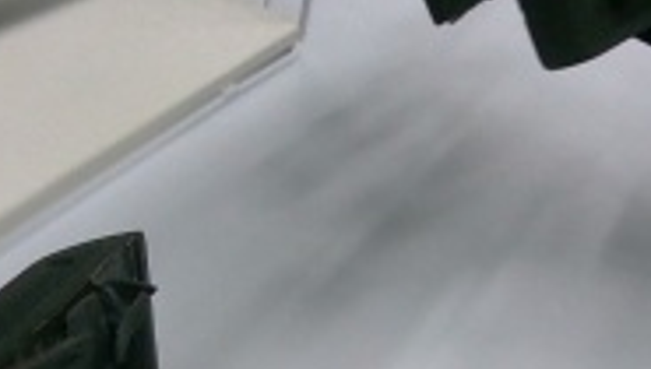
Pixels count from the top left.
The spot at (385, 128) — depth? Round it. 0.35 m
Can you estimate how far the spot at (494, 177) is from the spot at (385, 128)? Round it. 0.05 m
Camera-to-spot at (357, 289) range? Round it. 0.28 m
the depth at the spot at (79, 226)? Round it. 0.28 m
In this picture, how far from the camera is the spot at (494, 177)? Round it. 0.34 m
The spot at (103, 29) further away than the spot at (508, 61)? No
